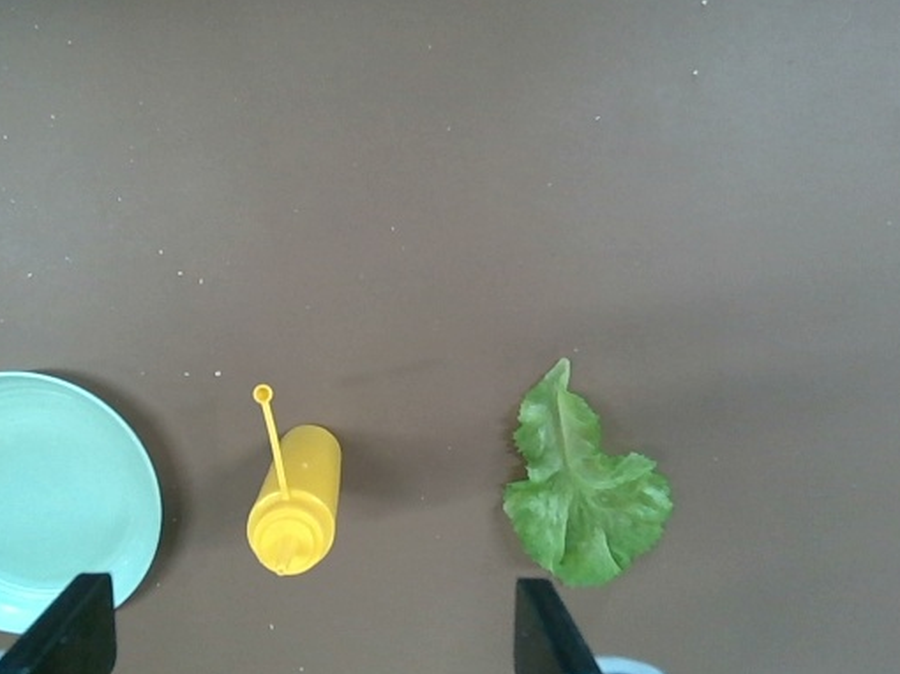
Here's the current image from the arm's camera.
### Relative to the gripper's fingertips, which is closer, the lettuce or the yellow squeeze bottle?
yellow squeeze bottle

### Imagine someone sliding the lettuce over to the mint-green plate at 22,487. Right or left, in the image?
left

